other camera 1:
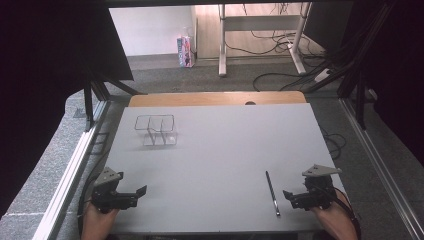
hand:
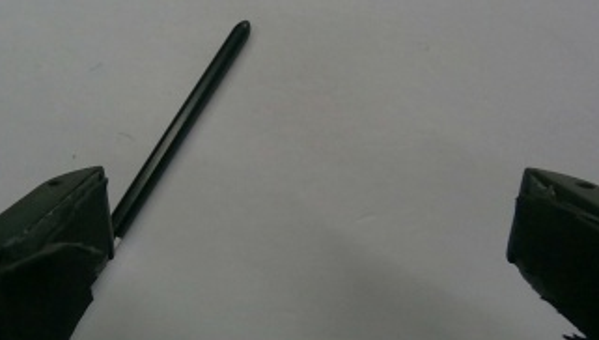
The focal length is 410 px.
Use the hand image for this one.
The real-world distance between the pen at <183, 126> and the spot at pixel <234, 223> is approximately 4.4 centimetres.
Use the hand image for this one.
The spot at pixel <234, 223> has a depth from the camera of 14.6 centimetres.
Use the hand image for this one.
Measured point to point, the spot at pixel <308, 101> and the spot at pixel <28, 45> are 12.7 centimetres apart.
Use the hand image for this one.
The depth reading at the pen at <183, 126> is 15.7 centimetres.
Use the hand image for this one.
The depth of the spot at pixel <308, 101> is 16.6 centimetres.
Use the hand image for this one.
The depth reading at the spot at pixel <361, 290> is 14.0 centimetres.
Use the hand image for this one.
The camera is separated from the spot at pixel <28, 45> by 17.0 centimetres.
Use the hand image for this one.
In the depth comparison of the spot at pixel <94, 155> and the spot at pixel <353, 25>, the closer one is the spot at pixel <94, 155>.
